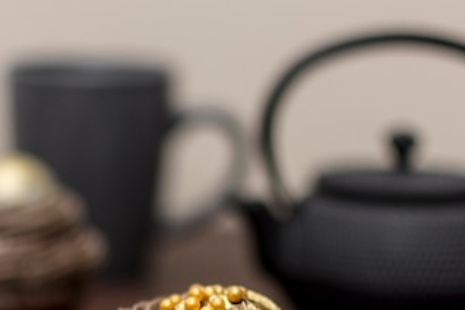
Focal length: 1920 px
When the black ceramic mug at pixel <111, 142> and the gold chocolate sphere at pixel <10, 180> are compared by camera distance, the farther is the black ceramic mug.
The vector from the gold chocolate sphere at pixel <10, 180> to the black ceramic mug at pixel <111, 142> has a length of 10.5 cm.
